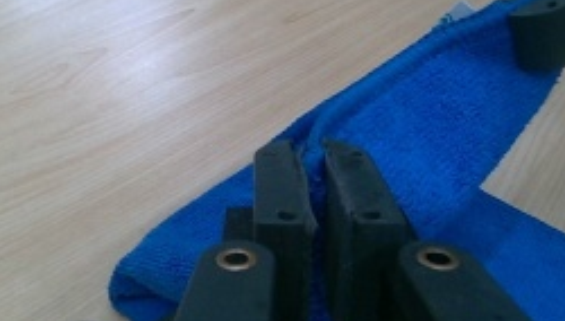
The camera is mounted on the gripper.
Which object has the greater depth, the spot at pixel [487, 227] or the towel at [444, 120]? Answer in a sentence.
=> When the spot at pixel [487, 227] and the towel at [444, 120] are compared by camera distance, the farther is the spot at pixel [487, 227].
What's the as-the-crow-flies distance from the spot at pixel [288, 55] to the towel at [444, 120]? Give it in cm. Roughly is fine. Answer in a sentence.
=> The vector from the spot at pixel [288, 55] to the towel at [444, 120] has a length of 18 centimetres.
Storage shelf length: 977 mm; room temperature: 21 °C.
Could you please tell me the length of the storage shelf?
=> The storage shelf is 977 mm long.
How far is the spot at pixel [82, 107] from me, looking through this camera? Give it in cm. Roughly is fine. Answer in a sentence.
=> The camera's distance to the spot at pixel [82, 107] comes out to 26 centimetres.
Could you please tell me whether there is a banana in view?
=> No, there is no banana in view.
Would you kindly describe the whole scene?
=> A blue cloth lies on a pale wood-grain surface, with dark gripper fingers positioned over it at the bottom of the view. Part of a dark object is also visible at the upper right, resting on or over the cloth.
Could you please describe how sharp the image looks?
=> Slightly soft and grainy.
